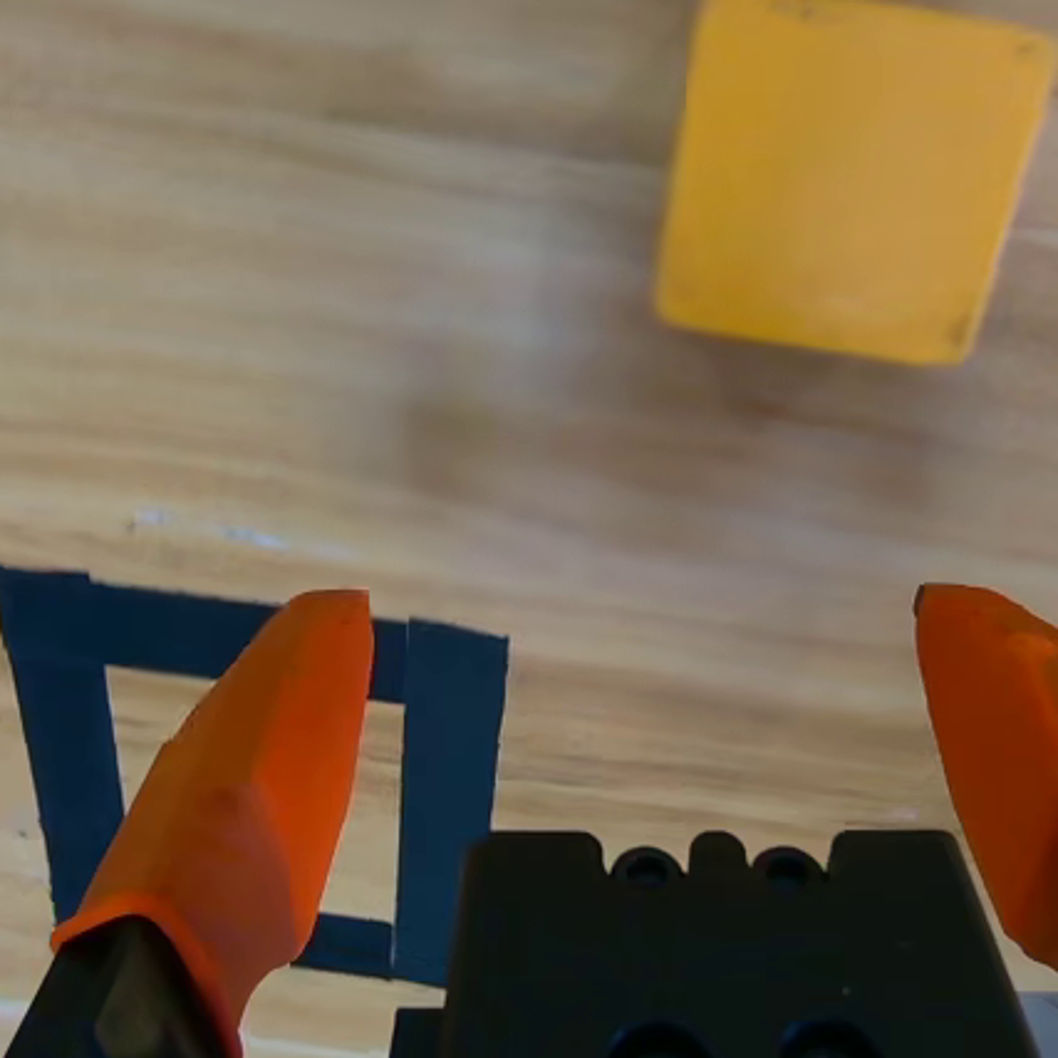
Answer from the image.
Can you tell how far the tape square seen at (x=454, y=771) is from the camera? No need to be exact. Reply in plain English.
The camera is separated from the tape square seen at (x=454, y=771) by 21 cm.

From this photo, how wide is the yellow cube seen at (x=856, y=172)? No need to be exact. Reply in plain English.
The yellow cube seen at (x=856, y=172) is approximately 5 cm in width.

